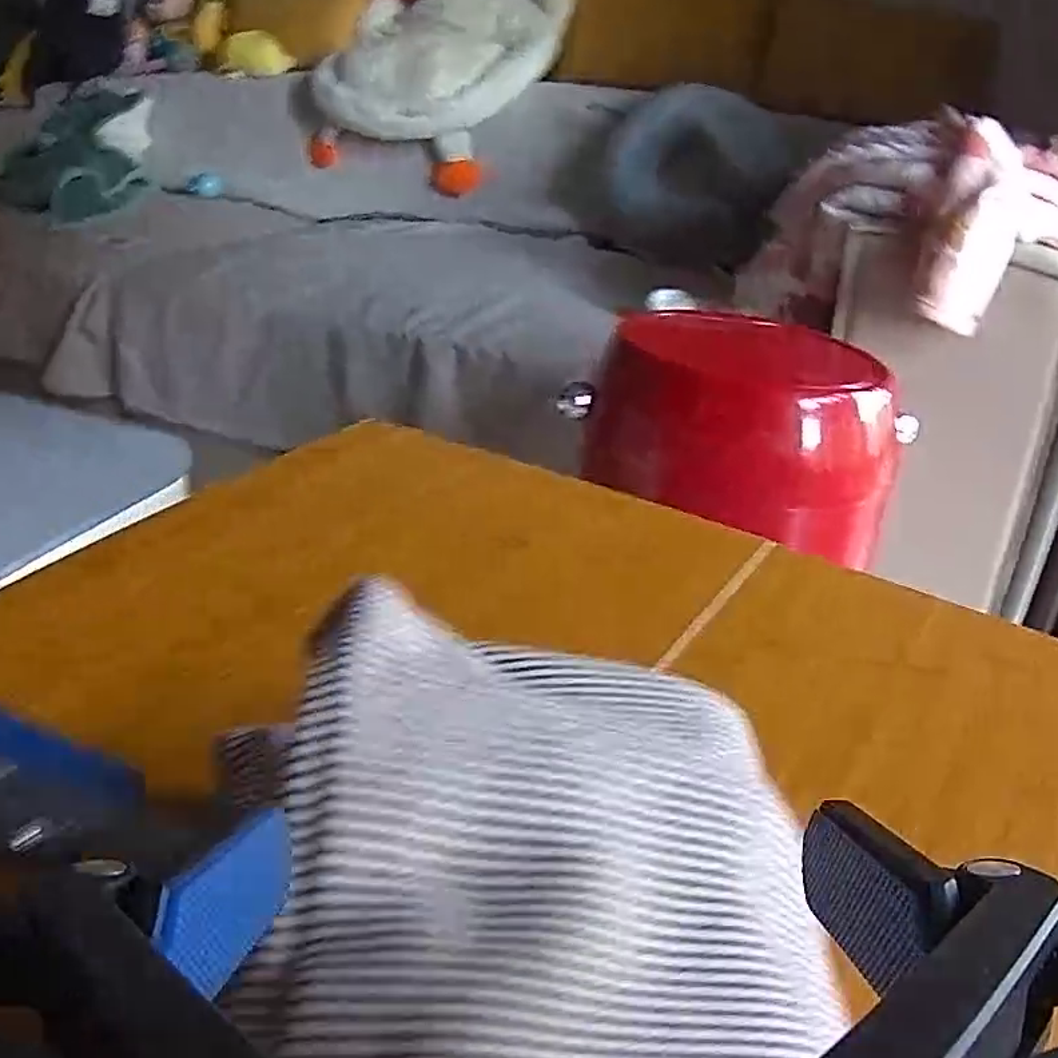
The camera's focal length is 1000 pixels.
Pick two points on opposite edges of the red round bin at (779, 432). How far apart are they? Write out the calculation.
True size ≈ 24.3 cm
Edges: (599, 370), (896, 470)
Apparent size = √((896 - 599)² + (470 - 370)²) = 313 px
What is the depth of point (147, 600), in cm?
41.7
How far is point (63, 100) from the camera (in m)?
2.029
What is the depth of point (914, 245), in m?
0.864
